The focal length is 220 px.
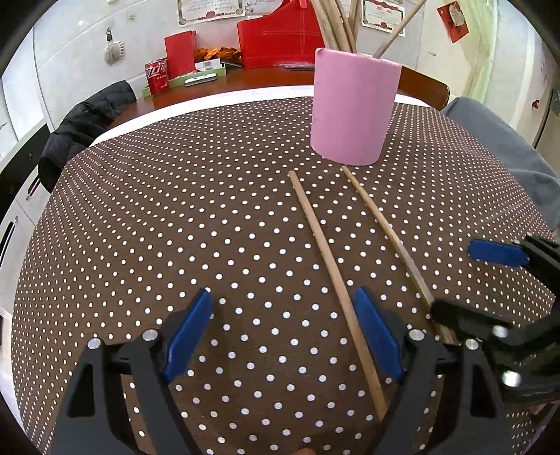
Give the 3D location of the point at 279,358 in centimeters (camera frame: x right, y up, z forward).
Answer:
(-0.1, -6.5, 9.9)

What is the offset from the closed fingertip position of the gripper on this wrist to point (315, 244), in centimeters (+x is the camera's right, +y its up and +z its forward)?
(2.2, 2.8, 1.2)

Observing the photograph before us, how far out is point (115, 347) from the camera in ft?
0.189

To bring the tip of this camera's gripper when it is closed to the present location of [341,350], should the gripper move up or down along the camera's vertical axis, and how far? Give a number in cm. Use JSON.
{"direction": "down", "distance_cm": 2.8}

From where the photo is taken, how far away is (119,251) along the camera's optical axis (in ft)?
0.447

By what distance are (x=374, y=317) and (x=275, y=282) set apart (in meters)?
0.061

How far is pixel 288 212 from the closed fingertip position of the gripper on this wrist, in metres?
0.058

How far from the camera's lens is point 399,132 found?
0.254 metres

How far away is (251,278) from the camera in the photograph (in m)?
0.128

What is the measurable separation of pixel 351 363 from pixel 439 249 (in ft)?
0.373

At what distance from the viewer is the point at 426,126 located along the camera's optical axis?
0.952 ft

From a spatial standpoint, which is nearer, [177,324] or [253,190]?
[177,324]

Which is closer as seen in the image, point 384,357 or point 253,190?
point 384,357

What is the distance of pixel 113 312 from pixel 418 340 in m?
0.174

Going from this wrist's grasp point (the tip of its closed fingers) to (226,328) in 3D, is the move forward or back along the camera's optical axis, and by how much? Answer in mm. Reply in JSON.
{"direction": "back", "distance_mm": 22}

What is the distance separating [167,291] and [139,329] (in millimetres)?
33

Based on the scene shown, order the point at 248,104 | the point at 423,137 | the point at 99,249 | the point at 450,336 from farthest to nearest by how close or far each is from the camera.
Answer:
the point at 248,104 > the point at 423,137 > the point at 99,249 > the point at 450,336

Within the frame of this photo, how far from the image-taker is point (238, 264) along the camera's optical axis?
0.133m

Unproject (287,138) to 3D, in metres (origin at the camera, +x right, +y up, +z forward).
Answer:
(0.007, 0.109, 0.227)

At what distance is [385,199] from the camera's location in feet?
0.549

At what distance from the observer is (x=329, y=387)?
88mm

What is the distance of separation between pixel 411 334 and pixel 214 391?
0.321ft

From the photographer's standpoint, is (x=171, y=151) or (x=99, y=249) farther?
(x=171, y=151)

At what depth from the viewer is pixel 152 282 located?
12.3cm

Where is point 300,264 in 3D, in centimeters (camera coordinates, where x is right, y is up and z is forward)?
(1.2, -1.9, 13.3)

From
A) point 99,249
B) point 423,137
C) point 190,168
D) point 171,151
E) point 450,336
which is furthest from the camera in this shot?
point 423,137

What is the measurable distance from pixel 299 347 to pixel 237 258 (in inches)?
2.63
